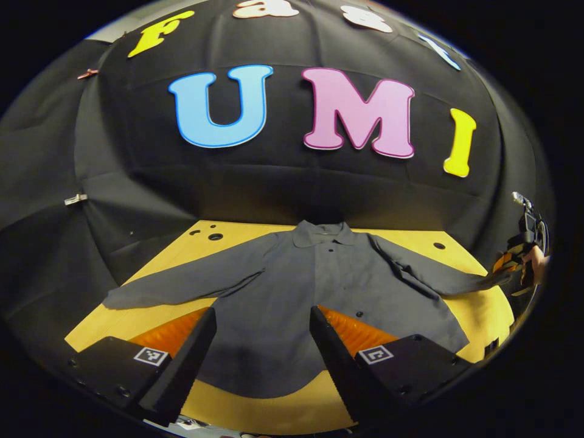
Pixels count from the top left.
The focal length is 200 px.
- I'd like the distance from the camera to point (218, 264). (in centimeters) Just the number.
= 49.9
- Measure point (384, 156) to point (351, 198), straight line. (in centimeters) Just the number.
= 20.2
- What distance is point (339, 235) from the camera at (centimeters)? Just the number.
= 66.7
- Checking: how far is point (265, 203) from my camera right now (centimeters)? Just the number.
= 69.1
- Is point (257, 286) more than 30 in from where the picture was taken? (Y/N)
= N.
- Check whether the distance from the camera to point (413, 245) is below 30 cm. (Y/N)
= N.
